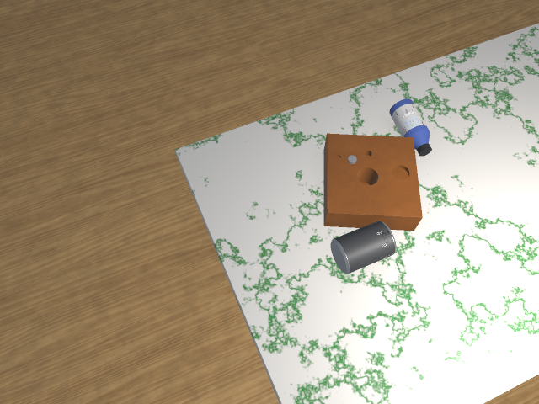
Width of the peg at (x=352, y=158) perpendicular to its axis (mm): 18
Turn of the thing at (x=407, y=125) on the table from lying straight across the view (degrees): 74
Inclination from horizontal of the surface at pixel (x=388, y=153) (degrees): 0
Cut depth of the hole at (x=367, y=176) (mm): 59
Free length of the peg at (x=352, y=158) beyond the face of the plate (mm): 7
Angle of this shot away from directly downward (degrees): 29
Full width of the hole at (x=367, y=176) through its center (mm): 44
